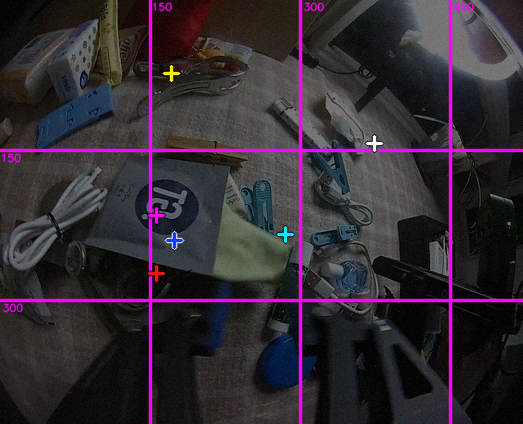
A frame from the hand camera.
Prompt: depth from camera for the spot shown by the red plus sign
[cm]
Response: 10.9

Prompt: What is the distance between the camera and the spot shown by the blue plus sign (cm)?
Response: 9.9

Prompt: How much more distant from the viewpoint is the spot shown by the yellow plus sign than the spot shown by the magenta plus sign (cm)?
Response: 3.1

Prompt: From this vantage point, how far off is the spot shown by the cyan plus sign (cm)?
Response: 15.7

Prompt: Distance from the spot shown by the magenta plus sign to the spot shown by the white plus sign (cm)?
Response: 30.8

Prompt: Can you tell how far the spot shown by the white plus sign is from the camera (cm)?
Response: 26.1

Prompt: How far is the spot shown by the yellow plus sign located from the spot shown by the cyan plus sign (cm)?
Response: 17.5

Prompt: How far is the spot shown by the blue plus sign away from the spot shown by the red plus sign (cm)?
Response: 3.1

